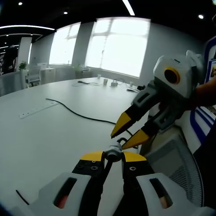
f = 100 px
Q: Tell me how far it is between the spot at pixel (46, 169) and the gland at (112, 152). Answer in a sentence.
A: The direct distance between the spot at pixel (46, 169) and the gland at (112, 152) works out to 0.26 m.
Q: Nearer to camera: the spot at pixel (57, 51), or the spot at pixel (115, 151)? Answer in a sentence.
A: Looking at the spot at pixel (57, 51) and the spot at pixel (115, 151), the camera sits closer to the spot at pixel (115, 151).
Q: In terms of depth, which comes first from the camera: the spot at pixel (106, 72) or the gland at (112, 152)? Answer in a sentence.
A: When the spot at pixel (106, 72) and the gland at (112, 152) are compared by distance to the camera, the closer is the gland at (112, 152).
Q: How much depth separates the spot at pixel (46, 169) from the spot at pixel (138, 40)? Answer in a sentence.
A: Seen from the camera, the spot at pixel (138, 40) lies further off than the spot at pixel (46, 169) by about 1.84 m.
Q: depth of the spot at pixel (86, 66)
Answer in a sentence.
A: From the viewpoint of this photo, the spot at pixel (86, 66) is 3.00 m away.
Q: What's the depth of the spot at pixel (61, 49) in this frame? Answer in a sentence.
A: The range from the camera to the spot at pixel (61, 49) is 3.32 m.
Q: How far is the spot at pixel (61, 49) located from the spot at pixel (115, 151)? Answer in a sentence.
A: A straight line from the spot at pixel (61, 49) to the spot at pixel (115, 151) would be 4.70 m long.
